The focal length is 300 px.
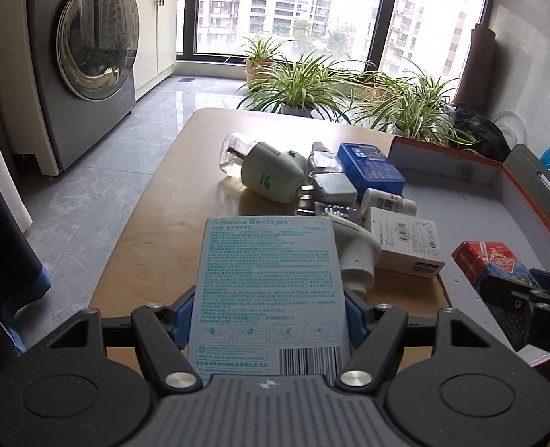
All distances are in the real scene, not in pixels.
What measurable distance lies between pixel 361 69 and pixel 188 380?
1.960 m

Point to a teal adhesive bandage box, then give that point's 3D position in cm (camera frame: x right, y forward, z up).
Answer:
(267, 278), at (-0.3, 12.4, -2.3)

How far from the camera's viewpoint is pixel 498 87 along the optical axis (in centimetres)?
120.5

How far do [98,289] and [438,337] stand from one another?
0.736 ft

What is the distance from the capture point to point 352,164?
31.9 cm

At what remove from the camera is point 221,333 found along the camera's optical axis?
4.28 inches

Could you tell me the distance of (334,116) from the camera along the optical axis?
1.149m

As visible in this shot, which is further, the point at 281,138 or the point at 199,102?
the point at 199,102

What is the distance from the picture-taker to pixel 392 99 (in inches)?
41.68

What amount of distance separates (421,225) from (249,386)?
251mm

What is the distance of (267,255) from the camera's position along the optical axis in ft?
0.429

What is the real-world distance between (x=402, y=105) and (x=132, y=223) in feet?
3.796

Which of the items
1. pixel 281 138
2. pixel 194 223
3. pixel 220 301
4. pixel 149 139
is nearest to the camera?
pixel 220 301

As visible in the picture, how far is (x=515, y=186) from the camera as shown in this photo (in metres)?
0.338

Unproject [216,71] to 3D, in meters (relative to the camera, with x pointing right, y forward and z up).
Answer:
(-0.359, 1.622, 0.931)

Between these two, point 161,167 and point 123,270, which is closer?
point 123,270

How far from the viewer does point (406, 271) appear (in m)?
0.239

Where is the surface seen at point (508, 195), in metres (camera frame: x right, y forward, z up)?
(0.362, 0.353, 0.044)
